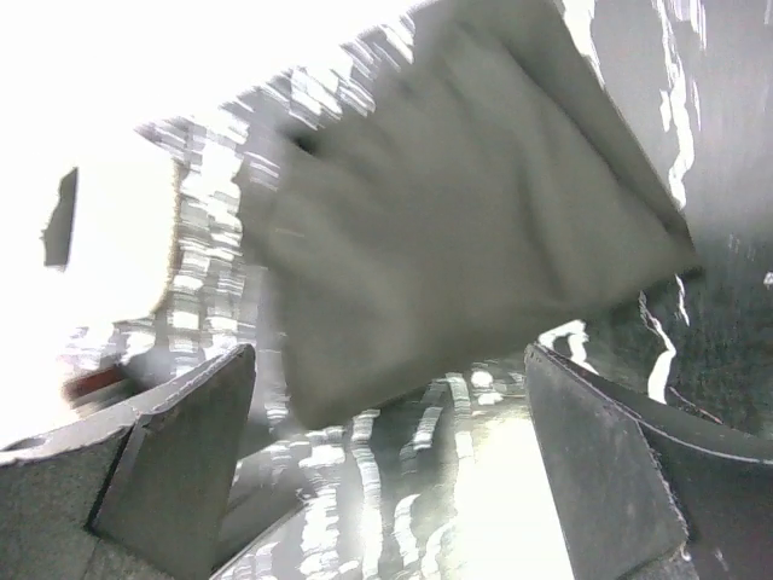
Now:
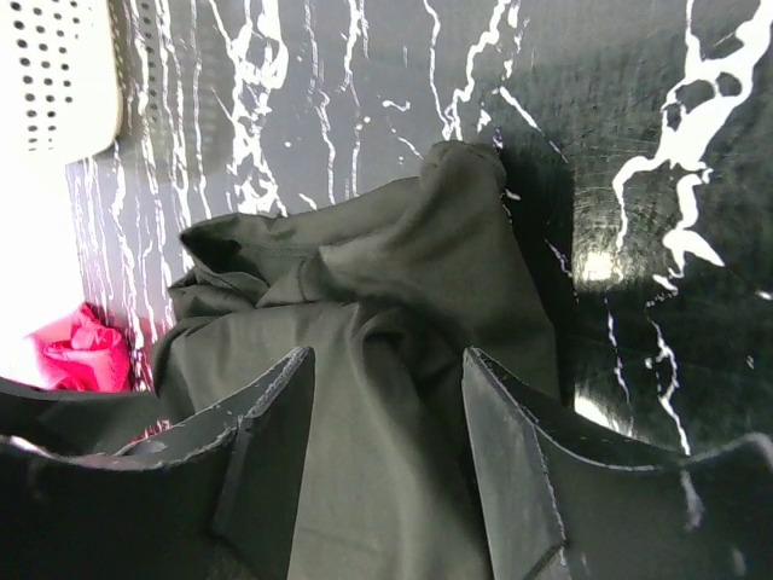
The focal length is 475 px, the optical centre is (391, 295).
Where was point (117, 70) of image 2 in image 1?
[172, 262]
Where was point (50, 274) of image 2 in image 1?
[15, 433]
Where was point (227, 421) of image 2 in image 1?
on the gripper
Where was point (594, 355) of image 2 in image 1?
moved
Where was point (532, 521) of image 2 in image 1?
on the gripper
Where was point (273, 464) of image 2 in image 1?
on the gripper
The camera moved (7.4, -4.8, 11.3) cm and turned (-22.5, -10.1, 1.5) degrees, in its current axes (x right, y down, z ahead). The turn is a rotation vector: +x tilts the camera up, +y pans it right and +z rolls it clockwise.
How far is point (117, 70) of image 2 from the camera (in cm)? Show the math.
In image 1: (172, 262)
Lens distortion: small
Without the rotation = (172, 262) rotated by (22.5, 10.1, -1.5) degrees = (247, 73)
Shift in x = 247 - 117 = 130 px
Pixels from centre = 247 - 391 = -144 px
Depth = (focal length * move right - pixels from centre * move ahead) / shift = (475 * 7.4 - (-144) * 11.3) / 130 = (3515 - (-1627.2)) / 130 = 5142.2 / 130 = 39.6 cm
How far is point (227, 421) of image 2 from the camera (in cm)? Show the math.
In image 1: it moves with the camera, so can't triangulate
Depth by eye ≈ 8.8 cm
